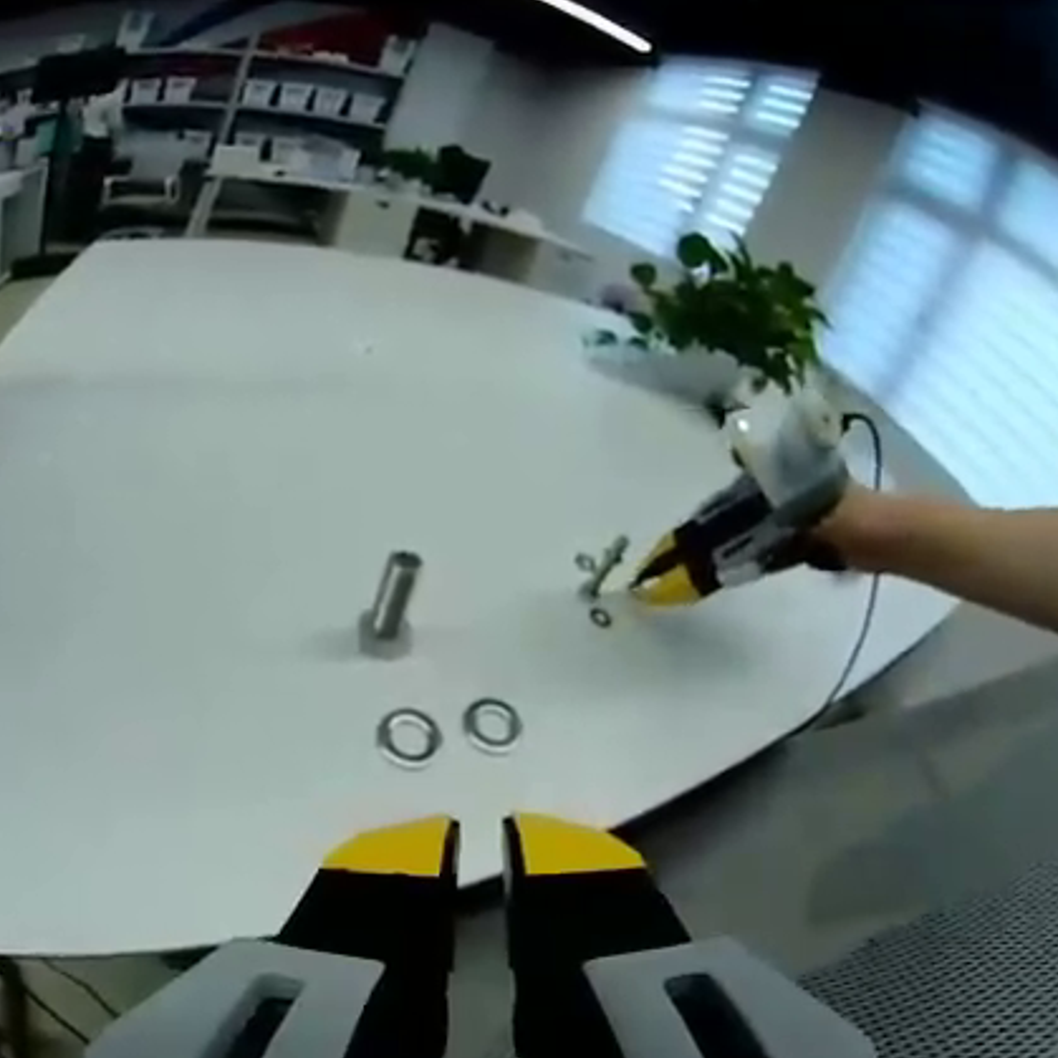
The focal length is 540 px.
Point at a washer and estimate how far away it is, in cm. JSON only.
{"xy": [402, 720], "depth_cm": 29.1}
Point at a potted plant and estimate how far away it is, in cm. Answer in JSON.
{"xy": [733, 319], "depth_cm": 82.5}
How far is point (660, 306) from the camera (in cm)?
88.3
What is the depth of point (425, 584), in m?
0.372
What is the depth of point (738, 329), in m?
0.836
